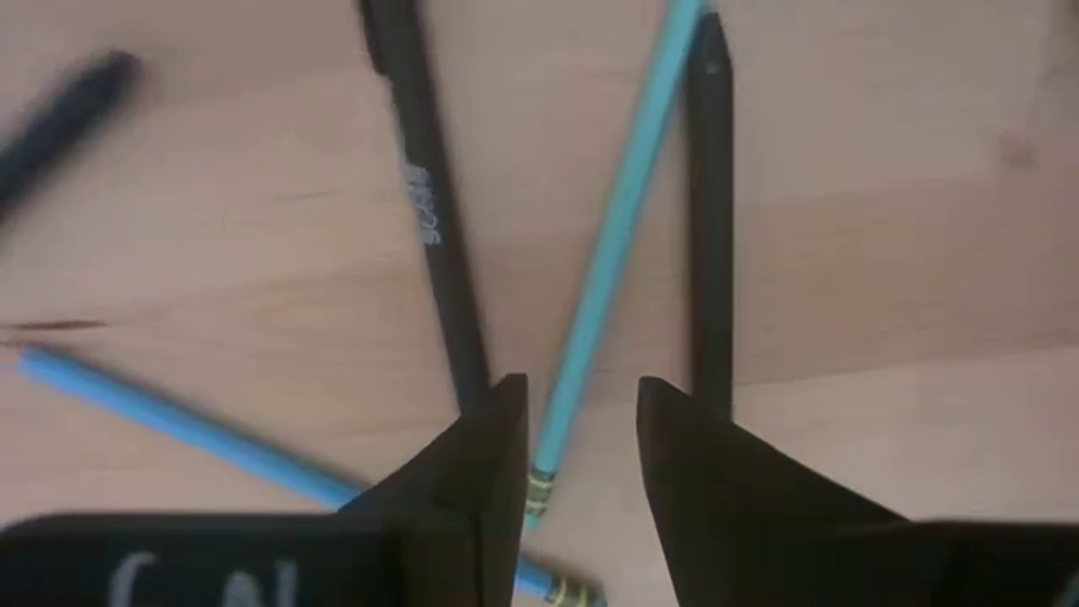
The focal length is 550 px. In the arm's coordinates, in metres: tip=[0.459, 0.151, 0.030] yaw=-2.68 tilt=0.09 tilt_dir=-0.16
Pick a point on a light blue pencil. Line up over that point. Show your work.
Light blue pencil: at (619, 236)
Spot straight below the gripper: (586, 331)
Offset right in the image ~ 0.008 m
Offset up in the image ~ 0.024 m
Image right, in the arm's axes = (cos(yaw), sin(yaw)) = (cos(-2.68), sin(-2.68)) = (-0.895, -0.445)
Image up, in the arm's axes = (-sin(yaw), cos(yaw)) = (0.445, -0.895)
Move = offset right * image right + offset up * image up = 0.008 * (-0.895, -0.445) + 0.024 * (0.445, -0.895) = (0.004, -0.025) m
New position = tip + move = (0.459, 0.151) + (0.004, -0.025) = (0.463, 0.126) m
Length of the move = sqrt(0.004**2 + (-0.025)**2) = 0.025 m
Lined up to begin with (within 0.02 m)? 0.025 >= 0.02, so no
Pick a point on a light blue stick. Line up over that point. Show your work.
Light blue stick: at (42, 365)
Spot straight below the gripper: (586, 331)
Offset right in the image ~ -0.151 m
Offset up in the image ~ -0.013 m
Image right, in the arm's axes = (cos(yaw), sin(yaw)) = (cos(-2.68), sin(-2.68)) = (-0.895, -0.445)
Image up, in the arm's axes = (-sin(yaw), cos(yaw)) = (0.445, -0.895)
Move = offset right * image right + offset up * image up = -0.151 * (-0.895, -0.445) + (-0.013) * (0.445, -0.895) = (0.129, 0.079) m
New position = tip + move = (0.459, 0.151) + (0.129, 0.079) = (0.588, 0.230) m
Length of the move = sqrt(0.129**2 + 0.079**2) = 0.151 m
Lined up to begin with (within 0.02 m)? 0.151 >= 0.02, so no
